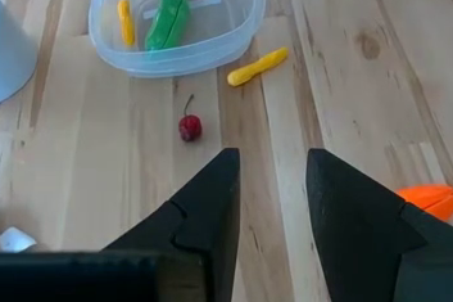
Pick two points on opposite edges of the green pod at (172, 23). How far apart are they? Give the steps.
Actual size ≈ 3.2 cm
Edges: (156, 17), (185, 28)
Size in the image = √((185 − 156)² + (28 − 17)²) = 31 px
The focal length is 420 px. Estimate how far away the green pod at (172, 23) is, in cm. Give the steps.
Depth = focal length × actual size / size in the image = 420 × 3.2 / 31 = 43.4 cm
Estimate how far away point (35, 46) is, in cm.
45.3
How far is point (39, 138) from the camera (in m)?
0.394
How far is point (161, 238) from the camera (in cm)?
6.2
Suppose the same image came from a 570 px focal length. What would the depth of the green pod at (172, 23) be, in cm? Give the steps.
Depth = focal length × actual size / size in the image = 570 × 3.2 / 31 = 58.8 cm
